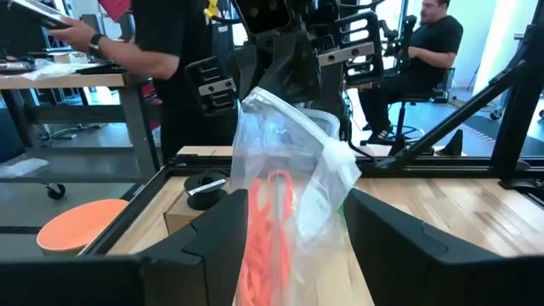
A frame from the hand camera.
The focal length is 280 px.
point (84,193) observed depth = 2196 millimetres.
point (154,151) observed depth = 1255 millimetres.
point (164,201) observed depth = 546 millimetres.
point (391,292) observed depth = 73 millimetres.
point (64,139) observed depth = 3313 millimetres.
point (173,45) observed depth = 763 millimetres.
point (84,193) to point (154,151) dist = 1394 millimetres.
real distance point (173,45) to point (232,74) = 617 millimetres.
